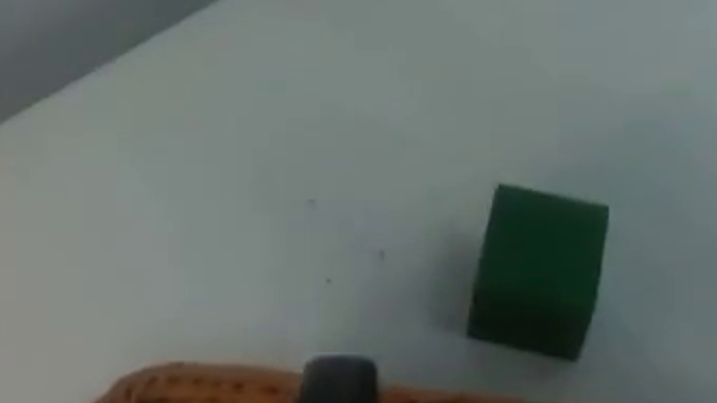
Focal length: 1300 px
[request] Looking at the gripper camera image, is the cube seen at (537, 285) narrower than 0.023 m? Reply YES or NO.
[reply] NO.
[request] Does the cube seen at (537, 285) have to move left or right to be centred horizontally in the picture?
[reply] Left.
